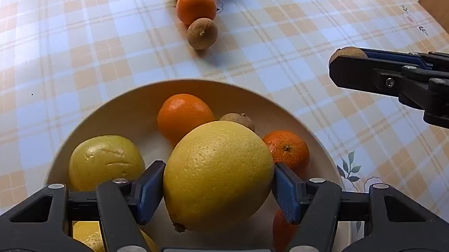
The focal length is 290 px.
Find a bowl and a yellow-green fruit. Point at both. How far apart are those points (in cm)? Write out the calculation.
Bowl: pixel (130, 113), depth: about 19.8 cm
Yellow-green fruit: pixel (217, 176), depth: about 11.4 cm
Difference across the image: about 6.4 cm
Depth difference = 19.8 - 11.4 = 8.4 cm
Distance = sqrt(difference across the image^2 + depth difference^2) = sqrt(6.4^2 + 8.4^2) = 10.6 cm
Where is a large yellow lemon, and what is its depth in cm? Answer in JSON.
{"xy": [87, 233], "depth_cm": 12.0}
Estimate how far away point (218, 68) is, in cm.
25.9
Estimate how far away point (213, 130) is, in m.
0.131
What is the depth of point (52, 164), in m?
0.156
